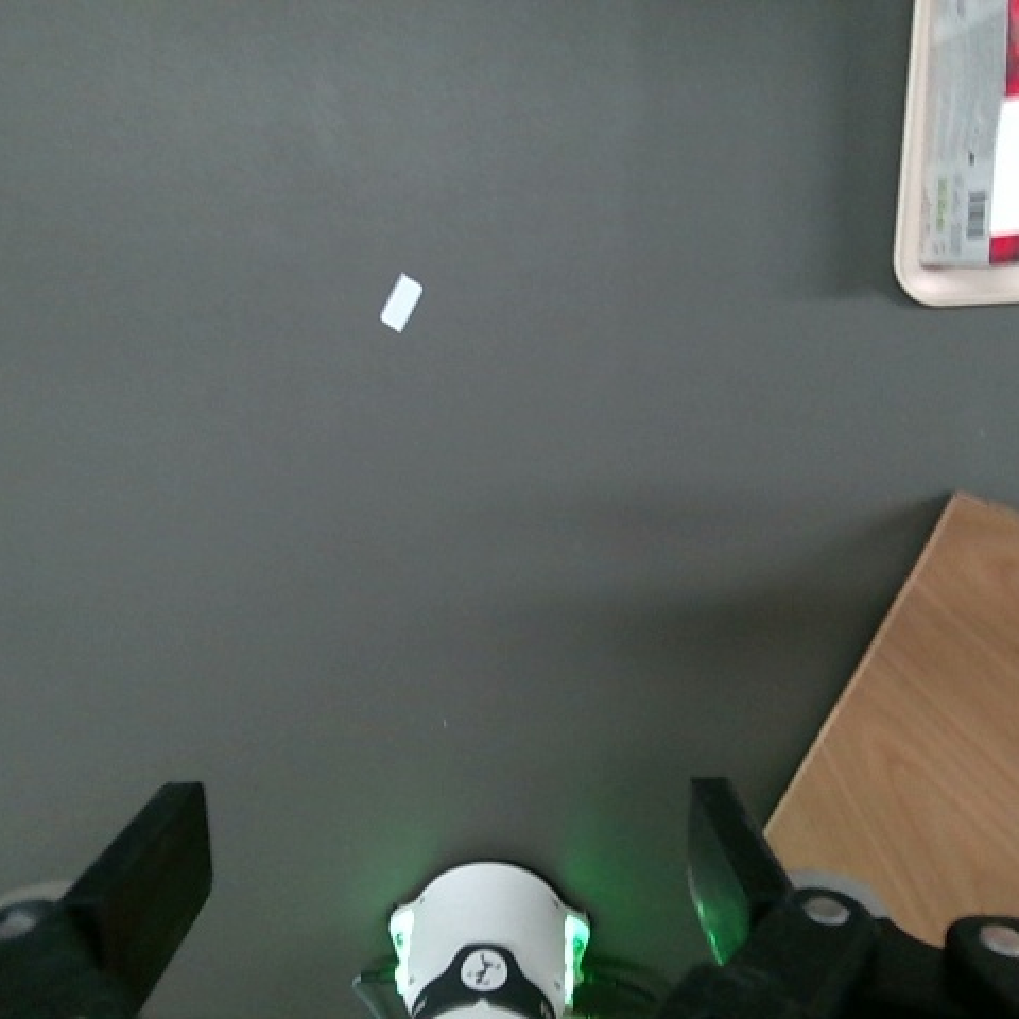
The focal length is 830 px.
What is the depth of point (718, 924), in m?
0.13
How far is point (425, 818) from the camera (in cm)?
73.6
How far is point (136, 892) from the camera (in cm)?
12.0
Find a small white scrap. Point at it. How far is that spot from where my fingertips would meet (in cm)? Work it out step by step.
Where the fingertips would meet: pixel (441, 784), depth: about 16.3 cm
Small white scrap: pixel (400, 306), depth: about 60.7 cm
Ahead = object depth - fingertip depth = 60.7 - 16.3 = 44.4 cm
Right of the fingertips: about -6.3 cm
Down from the fingertips: about -21.0 cm
Straight-line distance = sqrt(ahead^2 + right^2 + down^2) = sqrt(44.4^2 + (-6.3)^2 + (-21.0)^2) = 49.5 cm
